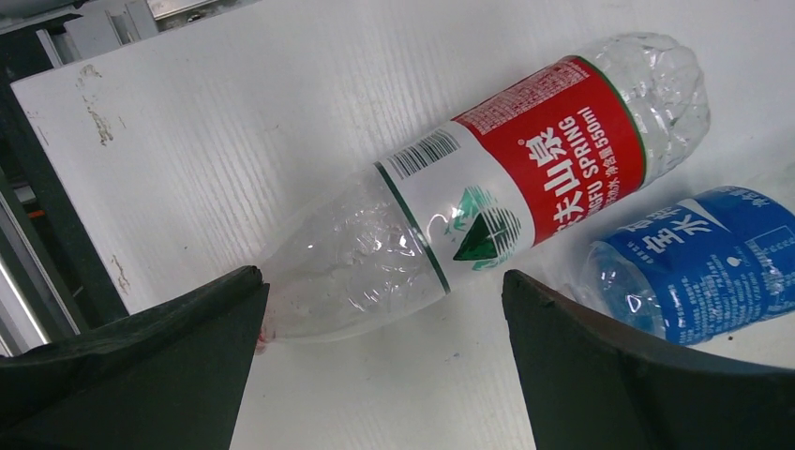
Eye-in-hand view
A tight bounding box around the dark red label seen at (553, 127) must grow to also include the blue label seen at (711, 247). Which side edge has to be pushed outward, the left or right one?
right
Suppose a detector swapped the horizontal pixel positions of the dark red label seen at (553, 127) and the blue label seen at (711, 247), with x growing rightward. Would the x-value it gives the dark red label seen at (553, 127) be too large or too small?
too large
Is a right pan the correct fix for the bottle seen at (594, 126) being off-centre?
yes
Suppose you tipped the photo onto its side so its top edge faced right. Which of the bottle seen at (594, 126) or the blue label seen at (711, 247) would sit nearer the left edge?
the blue label
